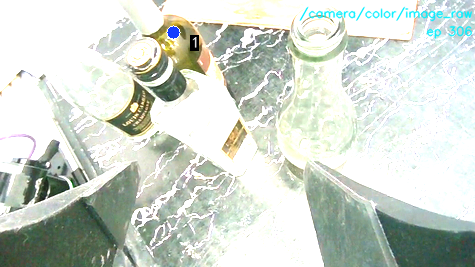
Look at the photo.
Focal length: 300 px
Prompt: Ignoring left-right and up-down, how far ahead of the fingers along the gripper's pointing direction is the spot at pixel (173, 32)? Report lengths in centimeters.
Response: 18.7

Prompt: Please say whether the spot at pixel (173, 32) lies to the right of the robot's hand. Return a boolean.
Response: False

